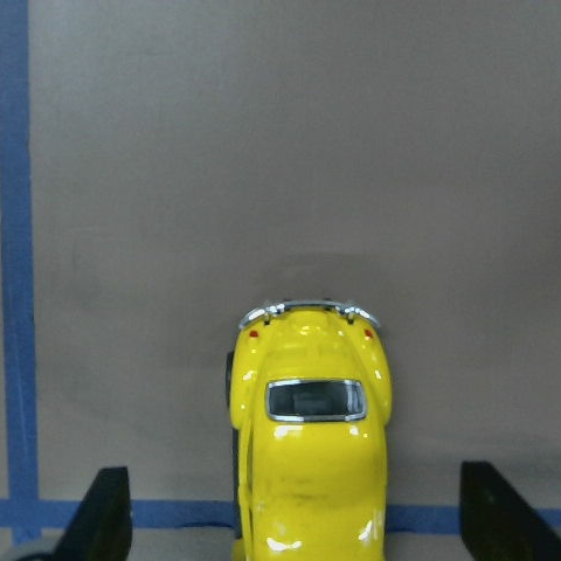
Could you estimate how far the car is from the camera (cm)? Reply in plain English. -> Measured from the camera, the car is 15cm away.
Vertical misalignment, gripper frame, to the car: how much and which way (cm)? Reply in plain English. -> In the gripper frame, the vertical correction needed to align with the car is 3cm up.
